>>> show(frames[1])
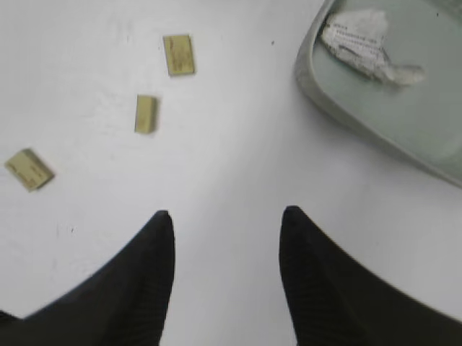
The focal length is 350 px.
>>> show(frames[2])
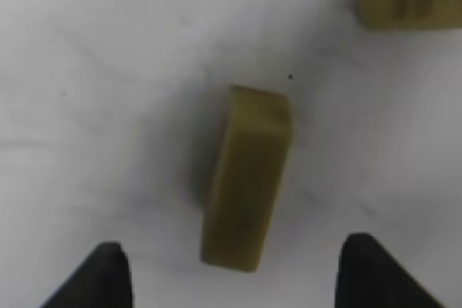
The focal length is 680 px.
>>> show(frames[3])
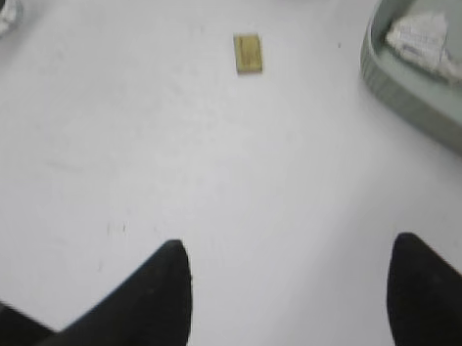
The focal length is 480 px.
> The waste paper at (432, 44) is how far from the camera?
39.9 cm
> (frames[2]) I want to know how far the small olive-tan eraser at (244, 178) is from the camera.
13.2 cm
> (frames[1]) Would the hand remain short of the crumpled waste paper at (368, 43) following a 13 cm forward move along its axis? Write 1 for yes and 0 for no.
1
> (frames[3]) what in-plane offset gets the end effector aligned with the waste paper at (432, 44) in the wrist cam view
Right 12.2 cm, up 0.3 cm
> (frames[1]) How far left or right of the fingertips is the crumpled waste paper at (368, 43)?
Right 11.6 cm
